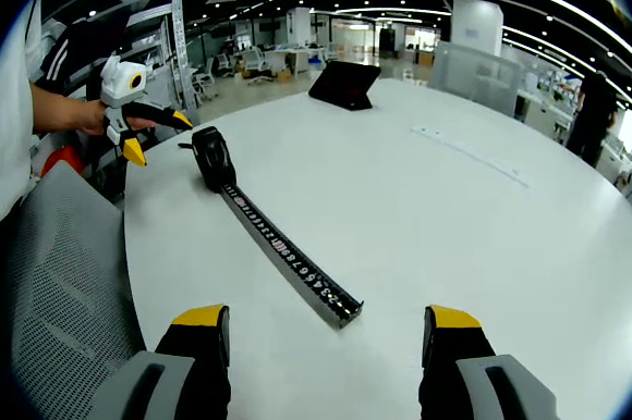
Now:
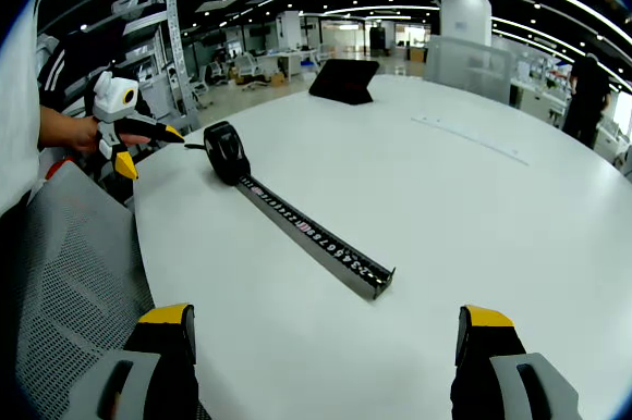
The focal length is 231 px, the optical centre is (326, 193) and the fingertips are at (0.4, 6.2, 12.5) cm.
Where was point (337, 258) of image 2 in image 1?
[307, 283]
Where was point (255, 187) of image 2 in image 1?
[238, 197]
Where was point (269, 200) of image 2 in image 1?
[250, 213]
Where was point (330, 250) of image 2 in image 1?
[302, 274]
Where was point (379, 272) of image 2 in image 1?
[348, 302]
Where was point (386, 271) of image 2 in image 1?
[355, 302]
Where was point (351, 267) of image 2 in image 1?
[320, 294]
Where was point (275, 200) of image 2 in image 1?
[255, 213]
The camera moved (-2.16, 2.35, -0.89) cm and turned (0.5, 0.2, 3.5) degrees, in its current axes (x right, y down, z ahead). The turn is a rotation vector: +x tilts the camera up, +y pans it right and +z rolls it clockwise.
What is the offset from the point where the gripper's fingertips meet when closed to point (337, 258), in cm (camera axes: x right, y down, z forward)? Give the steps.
Same point in image 1: (307, 283)
Lens distortion: too large to triangulate
Estimated depth ≈ 19.7 cm
Right of the camera ≈ 0.9 cm
Down from the camera ≈ 5.7 cm
From the fingertips = (right, down, depth) - fingertips = (0.9, 5.7, 19.7) - (0.4, 6.2, 12.5) = (0.5, -0.5, 7.2) cm
Is that point where the fingertips would close? no
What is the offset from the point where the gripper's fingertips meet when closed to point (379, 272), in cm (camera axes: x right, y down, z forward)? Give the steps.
Same point in image 1: (348, 302)
Lens distortion: too large to triangulate
Estimated depth ≈ 18.1 cm
Right of the camera ≈ 4.4 cm
Down from the camera ≈ 6.6 cm
From the fingertips = (right, down, depth) - fingertips = (4.4, 6.6, 18.1) - (0.4, 6.2, 12.5) = (4.0, 0.4, 5.6) cm
Is that point where the fingertips would close? no
